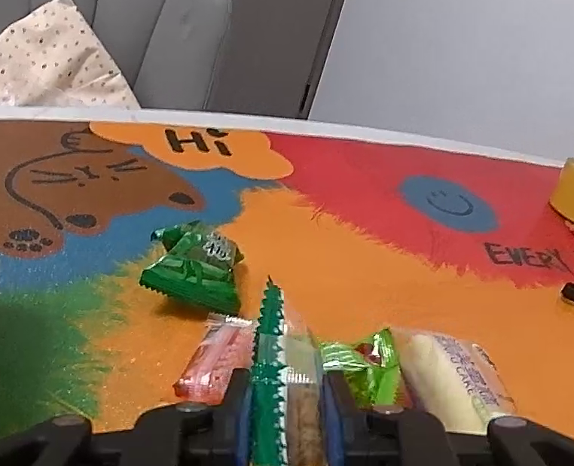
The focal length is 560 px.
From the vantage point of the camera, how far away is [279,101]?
2060 mm

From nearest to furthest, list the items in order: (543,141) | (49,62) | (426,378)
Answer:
(426,378) < (49,62) < (543,141)

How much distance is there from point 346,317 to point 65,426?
229mm

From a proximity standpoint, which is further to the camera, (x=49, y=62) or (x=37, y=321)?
(x=49, y=62)

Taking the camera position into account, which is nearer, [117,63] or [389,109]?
[117,63]

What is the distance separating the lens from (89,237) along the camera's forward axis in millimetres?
308

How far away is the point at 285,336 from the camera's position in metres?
0.14

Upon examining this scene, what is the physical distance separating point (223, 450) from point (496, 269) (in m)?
0.34

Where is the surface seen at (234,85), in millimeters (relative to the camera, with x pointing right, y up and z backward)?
(-188, 532, -1970)

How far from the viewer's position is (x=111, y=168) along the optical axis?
0.38 metres

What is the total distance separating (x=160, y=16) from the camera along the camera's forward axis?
88.6 cm

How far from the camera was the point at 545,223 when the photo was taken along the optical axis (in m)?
0.49

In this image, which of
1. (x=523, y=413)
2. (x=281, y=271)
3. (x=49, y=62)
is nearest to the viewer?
(x=523, y=413)

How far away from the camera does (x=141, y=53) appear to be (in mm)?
913

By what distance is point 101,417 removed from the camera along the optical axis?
0.21 m

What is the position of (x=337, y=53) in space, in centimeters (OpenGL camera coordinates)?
(17.9, 63.7, -191.2)

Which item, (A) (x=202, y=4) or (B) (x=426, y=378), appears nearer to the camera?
(B) (x=426, y=378)

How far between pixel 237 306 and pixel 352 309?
73 millimetres

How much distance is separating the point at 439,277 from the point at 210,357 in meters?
0.19

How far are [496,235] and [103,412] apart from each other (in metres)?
0.34

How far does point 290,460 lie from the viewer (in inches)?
4.78

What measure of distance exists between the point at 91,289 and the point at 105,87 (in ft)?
2.21

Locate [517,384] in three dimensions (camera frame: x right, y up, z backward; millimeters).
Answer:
(132, -86, -295)
